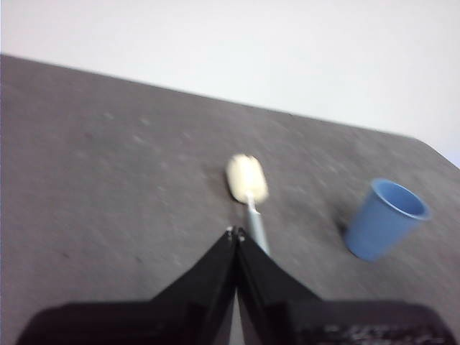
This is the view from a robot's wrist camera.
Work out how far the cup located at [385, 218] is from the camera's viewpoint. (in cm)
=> 44.2 cm
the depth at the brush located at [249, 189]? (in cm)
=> 48.3 cm
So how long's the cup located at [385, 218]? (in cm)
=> 12.1 cm
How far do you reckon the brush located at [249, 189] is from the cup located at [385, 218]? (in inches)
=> 7.5 in
